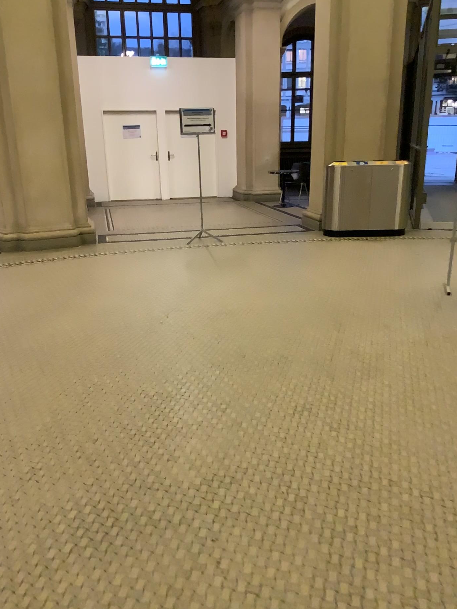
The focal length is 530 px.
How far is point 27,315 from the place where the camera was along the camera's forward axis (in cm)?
423

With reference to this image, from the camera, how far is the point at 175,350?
352 cm

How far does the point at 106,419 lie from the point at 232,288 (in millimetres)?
2374

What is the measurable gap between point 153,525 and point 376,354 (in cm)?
196

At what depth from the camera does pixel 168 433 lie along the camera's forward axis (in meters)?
2.56

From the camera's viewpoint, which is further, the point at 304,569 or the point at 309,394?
the point at 309,394

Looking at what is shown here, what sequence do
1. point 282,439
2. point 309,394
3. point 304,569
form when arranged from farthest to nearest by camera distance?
point 309,394, point 282,439, point 304,569

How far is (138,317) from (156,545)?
7.98 ft

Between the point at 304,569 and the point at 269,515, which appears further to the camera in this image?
the point at 269,515

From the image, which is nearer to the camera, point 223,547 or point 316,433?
point 223,547

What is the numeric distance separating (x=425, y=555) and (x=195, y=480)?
0.91 m

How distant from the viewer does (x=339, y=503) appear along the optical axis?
2.04 metres

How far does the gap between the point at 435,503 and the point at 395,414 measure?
0.68 m

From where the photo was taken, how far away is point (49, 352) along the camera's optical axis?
3496 millimetres

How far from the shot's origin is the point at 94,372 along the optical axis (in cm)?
321

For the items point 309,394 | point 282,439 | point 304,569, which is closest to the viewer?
point 304,569

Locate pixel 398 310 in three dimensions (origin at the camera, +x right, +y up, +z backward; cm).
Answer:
(137, -5, -423)

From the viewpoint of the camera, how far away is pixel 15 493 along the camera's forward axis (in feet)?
7.02

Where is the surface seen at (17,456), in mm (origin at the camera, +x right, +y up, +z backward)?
(-956, -689, -2393)

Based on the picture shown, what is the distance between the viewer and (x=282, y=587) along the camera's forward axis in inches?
65.9

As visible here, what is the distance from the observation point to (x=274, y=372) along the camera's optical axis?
318cm

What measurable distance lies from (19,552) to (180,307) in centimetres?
267

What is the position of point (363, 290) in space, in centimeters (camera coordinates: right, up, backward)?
(122, 12, -474)
